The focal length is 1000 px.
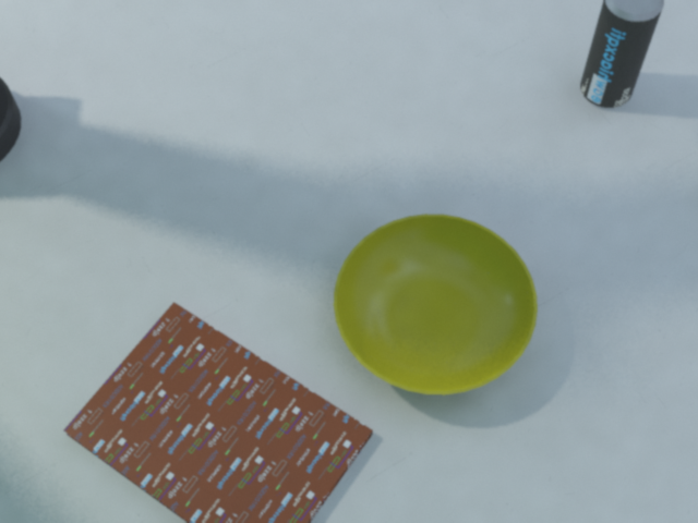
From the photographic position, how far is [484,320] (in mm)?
898

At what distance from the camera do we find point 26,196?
979 millimetres

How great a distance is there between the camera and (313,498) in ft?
2.671

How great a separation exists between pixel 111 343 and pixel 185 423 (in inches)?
4.35

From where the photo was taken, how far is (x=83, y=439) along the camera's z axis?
2.765 ft

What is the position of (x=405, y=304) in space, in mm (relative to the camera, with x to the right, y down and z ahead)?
(51, 39, 908)

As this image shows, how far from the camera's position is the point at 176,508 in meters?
0.812

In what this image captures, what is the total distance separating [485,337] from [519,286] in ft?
0.178

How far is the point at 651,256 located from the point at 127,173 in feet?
1.675

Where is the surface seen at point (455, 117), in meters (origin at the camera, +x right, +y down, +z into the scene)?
(0.108, -0.146, 1.016)

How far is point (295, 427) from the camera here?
2.770ft

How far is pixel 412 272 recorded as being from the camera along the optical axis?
92.2 cm

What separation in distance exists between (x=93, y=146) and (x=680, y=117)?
0.591 m

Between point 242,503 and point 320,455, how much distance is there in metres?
0.074

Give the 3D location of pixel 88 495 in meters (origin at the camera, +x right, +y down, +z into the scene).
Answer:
(-0.217, 0.195, 0.830)

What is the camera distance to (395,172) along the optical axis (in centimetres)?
98.4

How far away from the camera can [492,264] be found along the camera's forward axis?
2.979 feet

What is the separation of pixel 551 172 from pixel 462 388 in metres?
0.262
